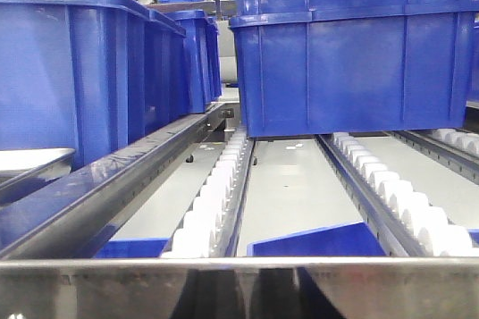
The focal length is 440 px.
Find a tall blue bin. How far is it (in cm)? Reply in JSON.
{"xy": [369, 68], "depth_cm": 63.5}
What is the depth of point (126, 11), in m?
0.433
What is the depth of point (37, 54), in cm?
43.8
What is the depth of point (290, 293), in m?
0.099
